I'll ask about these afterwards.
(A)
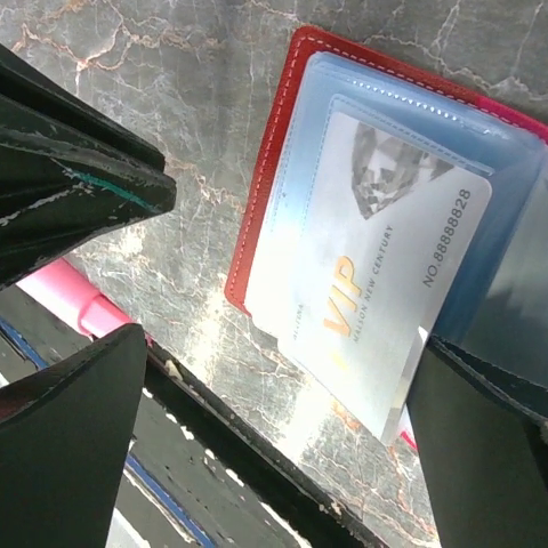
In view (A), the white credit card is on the right.
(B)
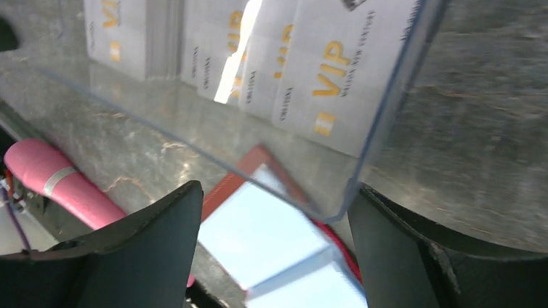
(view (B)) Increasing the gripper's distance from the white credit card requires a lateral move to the left.
